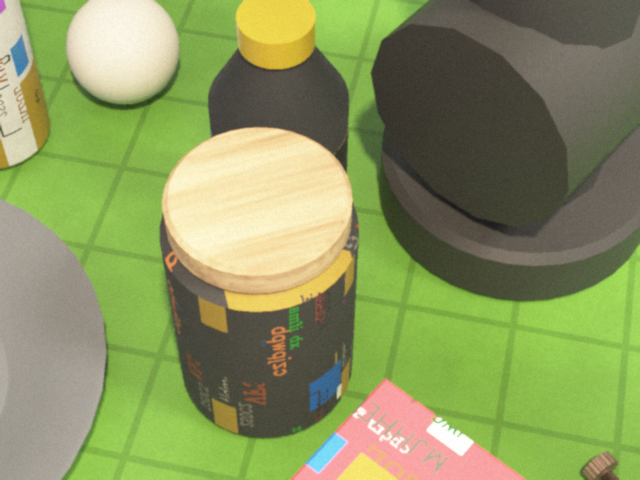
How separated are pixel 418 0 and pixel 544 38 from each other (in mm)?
225

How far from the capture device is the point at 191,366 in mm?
488

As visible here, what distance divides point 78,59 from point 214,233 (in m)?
0.205

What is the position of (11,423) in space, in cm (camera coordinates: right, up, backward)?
(-13.0, -7.7, -51.1)

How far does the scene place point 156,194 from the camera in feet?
1.947

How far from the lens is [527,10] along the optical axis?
0.455m

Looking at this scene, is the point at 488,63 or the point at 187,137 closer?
the point at 488,63

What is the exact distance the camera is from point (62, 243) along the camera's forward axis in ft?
1.797

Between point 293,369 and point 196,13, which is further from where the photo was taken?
point 196,13

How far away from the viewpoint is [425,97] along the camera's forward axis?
1.642 feet

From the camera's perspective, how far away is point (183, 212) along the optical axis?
432 mm

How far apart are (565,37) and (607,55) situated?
0.022m

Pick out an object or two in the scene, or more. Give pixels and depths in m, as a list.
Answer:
- jar (261, 278): 0.420 m

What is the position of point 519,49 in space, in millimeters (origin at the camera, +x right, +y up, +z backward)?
(75, 72, -456)

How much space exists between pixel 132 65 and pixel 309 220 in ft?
0.649

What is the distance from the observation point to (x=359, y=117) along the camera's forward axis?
2.049 feet

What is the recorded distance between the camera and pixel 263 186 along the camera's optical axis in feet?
1.443

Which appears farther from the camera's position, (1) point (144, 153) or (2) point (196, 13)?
(2) point (196, 13)
